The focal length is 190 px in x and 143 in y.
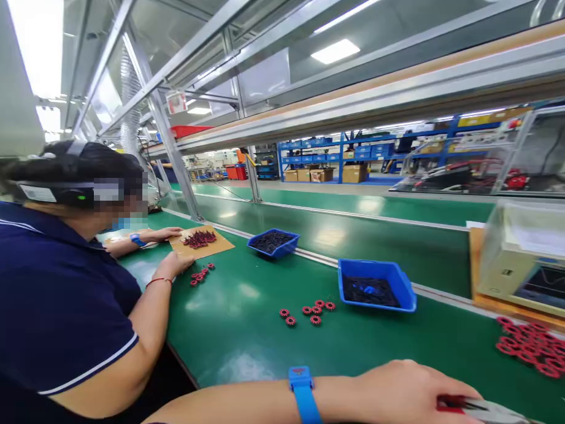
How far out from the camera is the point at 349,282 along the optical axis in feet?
1.49

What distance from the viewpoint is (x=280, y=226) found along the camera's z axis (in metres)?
1.43

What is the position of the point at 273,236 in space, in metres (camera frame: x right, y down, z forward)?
(-0.031, 0.107, 0.621)

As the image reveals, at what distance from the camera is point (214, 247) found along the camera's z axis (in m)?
0.67

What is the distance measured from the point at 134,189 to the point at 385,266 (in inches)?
22.90

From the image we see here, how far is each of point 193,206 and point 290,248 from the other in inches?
24.01

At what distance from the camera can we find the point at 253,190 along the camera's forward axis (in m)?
1.26

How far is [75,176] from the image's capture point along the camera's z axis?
272mm

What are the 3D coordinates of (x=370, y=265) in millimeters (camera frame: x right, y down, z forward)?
(192, 157, 436)

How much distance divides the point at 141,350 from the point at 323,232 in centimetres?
138.2

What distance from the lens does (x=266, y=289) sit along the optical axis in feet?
1.41

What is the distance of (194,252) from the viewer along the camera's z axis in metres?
0.63

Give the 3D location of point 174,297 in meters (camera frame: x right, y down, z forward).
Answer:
(-0.260, 0.274, 0.427)

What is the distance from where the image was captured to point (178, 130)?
790 millimetres

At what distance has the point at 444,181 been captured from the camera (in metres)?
1.84
